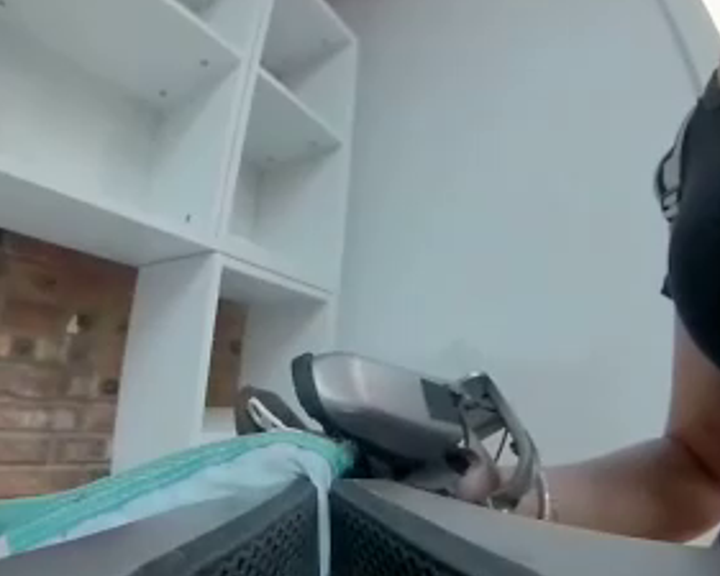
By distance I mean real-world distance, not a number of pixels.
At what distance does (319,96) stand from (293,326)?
1.841 feet

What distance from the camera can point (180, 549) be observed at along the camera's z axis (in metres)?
0.063

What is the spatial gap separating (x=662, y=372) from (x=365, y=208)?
74.5cm

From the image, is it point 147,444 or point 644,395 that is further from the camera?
point 644,395

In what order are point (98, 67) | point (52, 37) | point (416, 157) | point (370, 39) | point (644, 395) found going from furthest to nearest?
1. point (370, 39)
2. point (416, 157)
3. point (644, 395)
4. point (98, 67)
5. point (52, 37)

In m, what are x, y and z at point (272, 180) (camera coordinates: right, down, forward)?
(-0.204, -0.258, 0.886)

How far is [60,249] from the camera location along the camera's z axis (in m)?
0.563

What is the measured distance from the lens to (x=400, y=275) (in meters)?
0.902

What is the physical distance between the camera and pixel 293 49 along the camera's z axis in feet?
2.903

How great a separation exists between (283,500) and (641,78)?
1.055 m

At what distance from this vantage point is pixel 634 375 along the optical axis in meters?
0.635

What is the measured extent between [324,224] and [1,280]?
601mm

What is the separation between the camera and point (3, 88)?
0.414 meters

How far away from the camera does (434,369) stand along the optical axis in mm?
815

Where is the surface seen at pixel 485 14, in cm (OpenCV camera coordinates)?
(37.0, -77.1, 95.7)

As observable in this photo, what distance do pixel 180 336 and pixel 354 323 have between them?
19.18 inches

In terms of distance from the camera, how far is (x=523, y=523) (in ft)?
0.258

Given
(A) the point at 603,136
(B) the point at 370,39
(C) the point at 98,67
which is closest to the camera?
(C) the point at 98,67

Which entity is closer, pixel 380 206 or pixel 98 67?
pixel 98 67

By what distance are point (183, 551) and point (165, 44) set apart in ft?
2.227

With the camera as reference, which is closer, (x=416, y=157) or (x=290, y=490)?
(x=290, y=490)

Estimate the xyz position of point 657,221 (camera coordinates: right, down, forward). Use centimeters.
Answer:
(58.2, -13.0, 67.0)

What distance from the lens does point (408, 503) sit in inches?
3.65
